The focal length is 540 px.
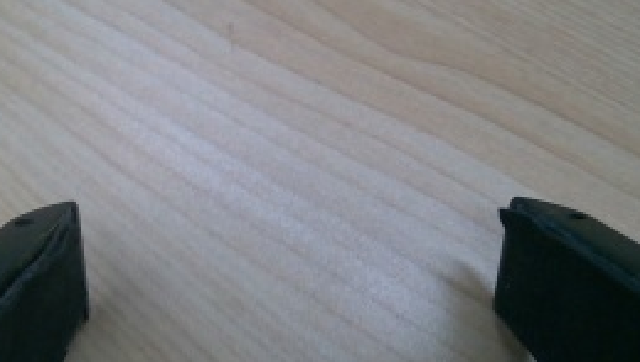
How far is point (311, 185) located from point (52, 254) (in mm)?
58

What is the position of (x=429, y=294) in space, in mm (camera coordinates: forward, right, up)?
(107, 21, -22)

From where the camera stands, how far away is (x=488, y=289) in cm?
10.9

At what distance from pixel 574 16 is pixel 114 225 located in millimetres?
129

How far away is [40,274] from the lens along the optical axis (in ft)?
0.219

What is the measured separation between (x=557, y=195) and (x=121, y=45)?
0.107 metres

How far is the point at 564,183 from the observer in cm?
12.4

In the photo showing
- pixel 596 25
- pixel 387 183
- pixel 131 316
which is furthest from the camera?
pixel 596 25

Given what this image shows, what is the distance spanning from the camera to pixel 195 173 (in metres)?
0.114

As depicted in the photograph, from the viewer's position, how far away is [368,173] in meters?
0.119

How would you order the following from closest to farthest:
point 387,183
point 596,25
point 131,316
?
point 131,316 → point 387,183 → point 596,25

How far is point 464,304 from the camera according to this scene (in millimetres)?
107

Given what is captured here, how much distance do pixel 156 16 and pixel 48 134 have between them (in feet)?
0.142

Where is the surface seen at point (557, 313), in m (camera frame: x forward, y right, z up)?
(0.080, 0.033, -0.019)

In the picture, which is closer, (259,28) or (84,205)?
(84,205)

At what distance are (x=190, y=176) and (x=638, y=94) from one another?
10.9 cm

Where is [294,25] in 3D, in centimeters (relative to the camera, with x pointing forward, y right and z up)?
(14.0, -0.7, 4.0)

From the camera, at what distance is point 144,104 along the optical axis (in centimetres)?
12.2

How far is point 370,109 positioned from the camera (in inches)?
5.05

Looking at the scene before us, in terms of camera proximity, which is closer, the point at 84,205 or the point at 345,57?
the point at 84,205

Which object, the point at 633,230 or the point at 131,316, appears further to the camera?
the point at 633,230

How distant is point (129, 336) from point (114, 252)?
0.057ft

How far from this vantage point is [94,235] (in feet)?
0.343
